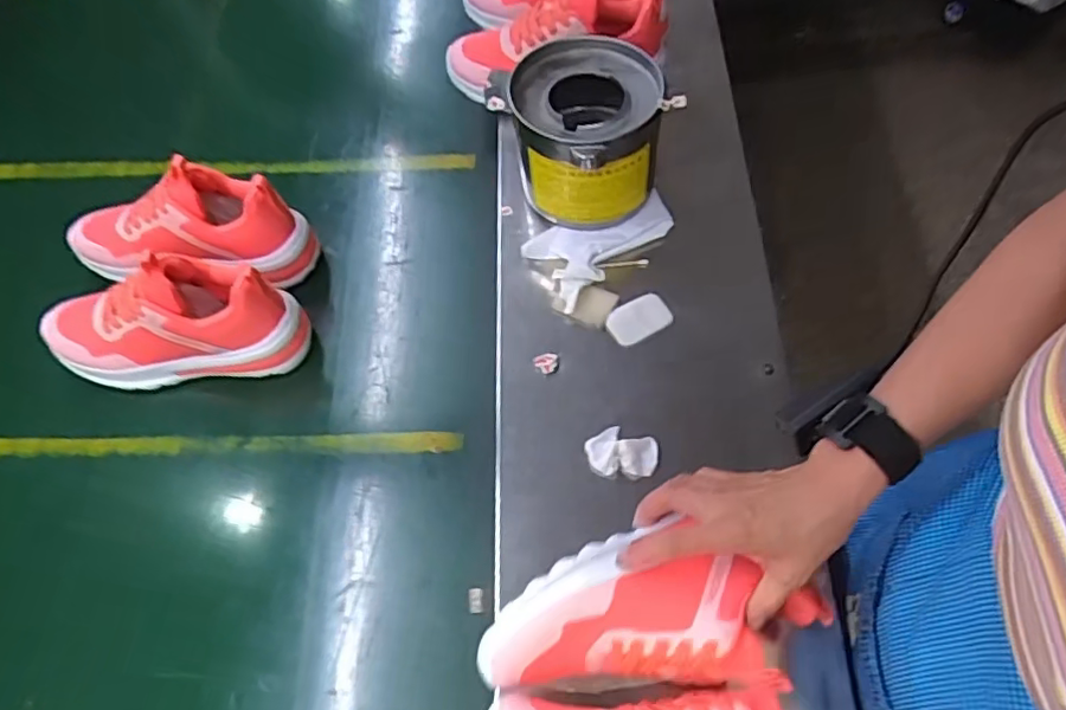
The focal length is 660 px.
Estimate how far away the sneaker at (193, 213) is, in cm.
65.3
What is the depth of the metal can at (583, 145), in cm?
65.7
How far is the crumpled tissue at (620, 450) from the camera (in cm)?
57.7
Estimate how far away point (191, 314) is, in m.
0.56
